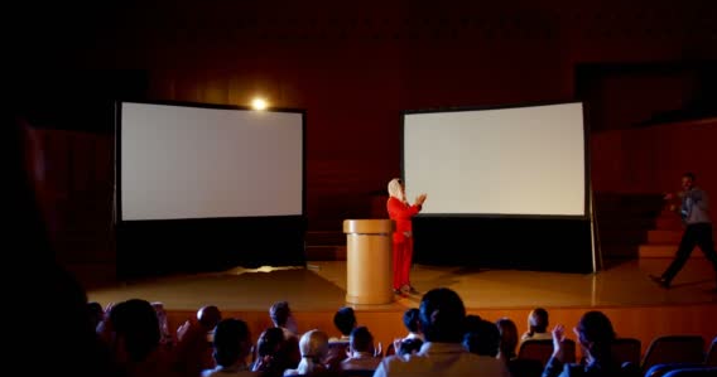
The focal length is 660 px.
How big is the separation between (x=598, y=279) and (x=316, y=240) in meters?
4.52

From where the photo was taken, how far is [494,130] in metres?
8.88

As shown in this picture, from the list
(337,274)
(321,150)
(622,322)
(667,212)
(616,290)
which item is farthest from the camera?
(321,150)

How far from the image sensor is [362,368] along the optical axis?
10.4ft

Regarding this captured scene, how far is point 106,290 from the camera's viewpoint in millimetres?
7415

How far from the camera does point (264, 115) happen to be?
9.00 meters

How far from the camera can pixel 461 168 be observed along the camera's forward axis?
29.7ft

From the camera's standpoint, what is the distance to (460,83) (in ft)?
40.7

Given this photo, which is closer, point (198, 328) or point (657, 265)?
point (198, 328)

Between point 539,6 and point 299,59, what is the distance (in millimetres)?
4525

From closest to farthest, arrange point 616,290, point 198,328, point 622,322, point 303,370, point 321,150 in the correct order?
point 198,328 < point 303,370 < point 622,322 < point 616,290 < point 321,150

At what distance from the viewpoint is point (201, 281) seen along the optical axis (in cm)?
814

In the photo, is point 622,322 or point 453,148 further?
point 453,148

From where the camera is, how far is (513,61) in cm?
1230

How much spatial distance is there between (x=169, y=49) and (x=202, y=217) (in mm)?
4785

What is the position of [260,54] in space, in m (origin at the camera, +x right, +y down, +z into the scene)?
(-1.83, -2.50, 12.41)

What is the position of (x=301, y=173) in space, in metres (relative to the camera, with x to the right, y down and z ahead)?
(-0.80, -0.21, 9.27)

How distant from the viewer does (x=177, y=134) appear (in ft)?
27.3

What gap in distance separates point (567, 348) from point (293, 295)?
3.78 metres

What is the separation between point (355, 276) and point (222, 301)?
1318mm

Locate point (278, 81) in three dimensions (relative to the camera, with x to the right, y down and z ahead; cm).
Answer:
(-151, -202, 1250)

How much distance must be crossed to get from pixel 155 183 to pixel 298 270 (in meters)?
2.30

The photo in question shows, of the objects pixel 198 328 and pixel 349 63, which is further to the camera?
pixel 349 63
